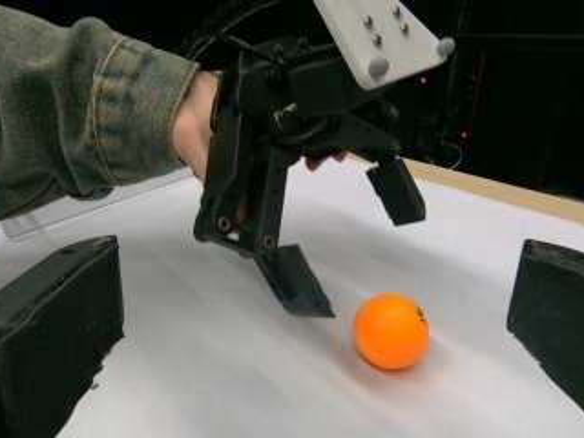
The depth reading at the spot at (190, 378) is 9in.
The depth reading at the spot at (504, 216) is 15in.
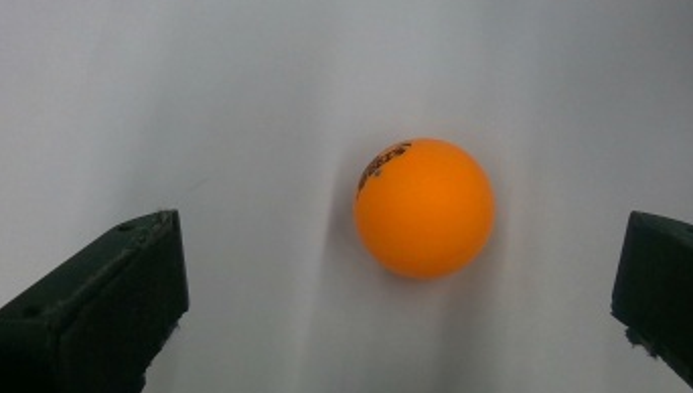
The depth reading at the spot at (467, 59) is 6in.
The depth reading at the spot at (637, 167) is 6in.
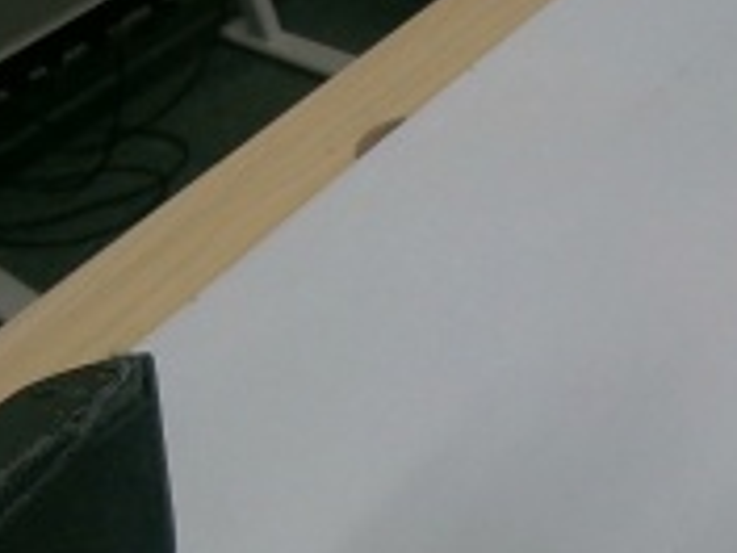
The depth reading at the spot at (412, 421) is 14in.
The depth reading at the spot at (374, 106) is 21in.
